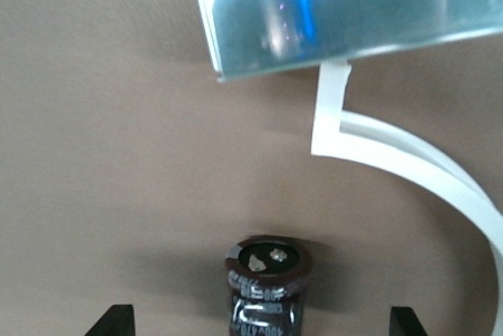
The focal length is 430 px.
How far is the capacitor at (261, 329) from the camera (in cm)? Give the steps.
Physical size ~ 2.5 cm
Endpoints: (229, 329), (301, 329)
Apparent size = 301 - 229 = 72 px
Distance = focal length * physical size / apparent size = 430 * 2.5 / 72 = 14.9 cm
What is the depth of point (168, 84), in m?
0.145
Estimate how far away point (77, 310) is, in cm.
18.2
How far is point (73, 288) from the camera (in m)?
0.179
